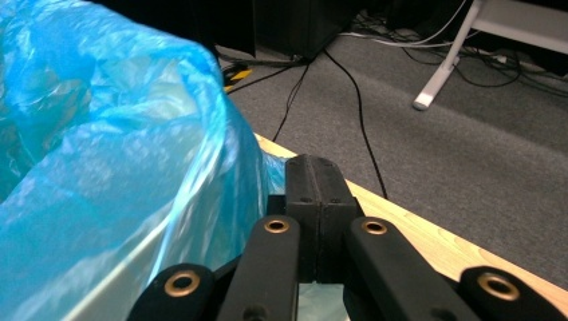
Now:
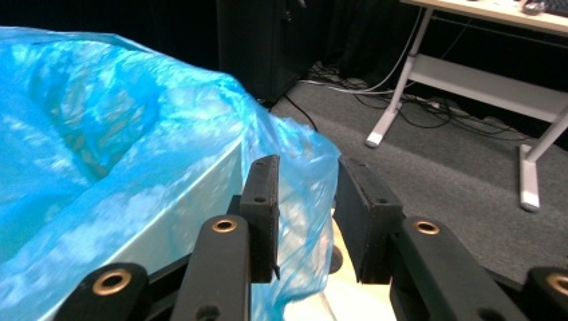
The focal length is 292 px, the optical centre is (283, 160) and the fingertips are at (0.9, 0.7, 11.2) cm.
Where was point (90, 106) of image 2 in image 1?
[11, 87]
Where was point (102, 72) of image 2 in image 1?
[21, 32]
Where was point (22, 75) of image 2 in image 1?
out of view
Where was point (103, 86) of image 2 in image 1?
[22, 54]
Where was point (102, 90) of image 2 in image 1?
[21, 61]
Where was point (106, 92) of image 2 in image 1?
[26, 66]
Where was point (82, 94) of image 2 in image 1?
[3, 66]
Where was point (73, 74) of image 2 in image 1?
out of view
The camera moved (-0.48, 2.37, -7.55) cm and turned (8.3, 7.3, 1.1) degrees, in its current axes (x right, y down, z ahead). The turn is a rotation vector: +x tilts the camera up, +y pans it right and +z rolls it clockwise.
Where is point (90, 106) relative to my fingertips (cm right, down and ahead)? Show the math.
In image 1: (11, 87)
Lens distortion: small
With the camera's turn undone = (11, 87) rotated by (-8.3, -7.3, -1.1) degrees = (-60, 130)
Parallax in x = -60 - 90 = -150 px
Pixels from centre = -60 - 283 = -343 px
Depth = (focal length × move right - pixels from centre × move ahead) / parallax = (292 × (-0.48) - (-343) × (-7.55)) / (-150) = (-140.16 - 2589.65) / (-150) = -2729.81 / (-150) = 18.2 cm
Right of the camera ≈ -12.2 cm
Down from the camera ≈ -3.4 cm
From the fingertips = (right, down, depth) - fingertips = (-12.2, -3.4, 18.2) - (0.9, 0.7, 11.2) = (-13.1, -4.1, 7.0) cm
Between the fingers? no
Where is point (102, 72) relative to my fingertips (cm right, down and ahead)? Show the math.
In image 1: (21, 32)
Lens distortion: small
With the camera's turn undone = (21, 32) rotated by (-8.3, -7.3, -1.1) degrees = (-40, 72)
Parallax in x = -40 - 102 = -142 px
Pixels from centre = -40 - 283 = -323 px
Depth = (focal length × move right - pixels from centre × move ahead) / parallax = (292 × (-0.48) - (-323) × (-7.55)) / (-142) = (-140.16 - 2438.65) / (-142) = -2578.81 / (-142) = 18.2 cm
Right of the camera = (x - centre x) × depth / focal length = (102 - 283) × 18.2 / 292 = -11.3 cm
Down from the camera = (y - centre y) × depth / focal length = (72 - 160) × 18.2 / 292 = -5.5 cm
From the fingertips = (right, down, depth) - fingertips = (-11.3, -5.5, 18.2) - (0.9, 0.7, 11.2) = (-12.2, -6.2, 7.0) cm
Between the fingers? no
